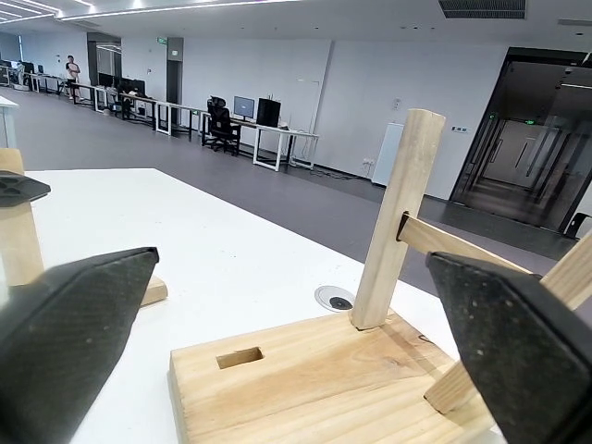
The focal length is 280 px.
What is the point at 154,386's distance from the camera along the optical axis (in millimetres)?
205

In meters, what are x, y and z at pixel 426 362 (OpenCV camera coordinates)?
(0.119, 0.112, 0.254)

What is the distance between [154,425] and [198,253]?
24.5 centimetres

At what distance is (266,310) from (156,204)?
353 millimetres

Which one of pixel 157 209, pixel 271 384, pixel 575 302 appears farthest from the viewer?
pixel 157 209

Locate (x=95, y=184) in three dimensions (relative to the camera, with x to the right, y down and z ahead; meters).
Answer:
(-0.406, -0.109, 0.572)

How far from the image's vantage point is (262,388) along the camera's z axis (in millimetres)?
195

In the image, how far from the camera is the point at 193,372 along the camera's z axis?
0.646ft

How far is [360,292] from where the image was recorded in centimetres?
27.9

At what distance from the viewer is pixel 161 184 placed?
25.98 inches

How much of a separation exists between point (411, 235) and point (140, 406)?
245 millimetres

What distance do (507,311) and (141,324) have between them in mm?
279

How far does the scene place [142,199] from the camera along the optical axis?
547 millimetres

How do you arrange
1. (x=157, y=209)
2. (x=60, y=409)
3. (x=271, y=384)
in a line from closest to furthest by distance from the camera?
(x=60, y=409) < (x=271, y=384) < (x=157, y=209)

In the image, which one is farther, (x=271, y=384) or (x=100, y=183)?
(x=100, y=183)

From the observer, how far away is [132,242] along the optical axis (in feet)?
1.28

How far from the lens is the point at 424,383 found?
0.758 feet

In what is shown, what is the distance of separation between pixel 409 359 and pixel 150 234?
381 mm

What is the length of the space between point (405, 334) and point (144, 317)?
0.26 meters

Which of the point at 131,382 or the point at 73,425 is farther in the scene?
the point at 131,382

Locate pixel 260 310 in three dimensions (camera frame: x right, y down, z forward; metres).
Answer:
(-0.038, 0.080, 0.310)

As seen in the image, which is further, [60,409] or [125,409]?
[125,409]

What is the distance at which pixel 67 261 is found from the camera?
0.32m
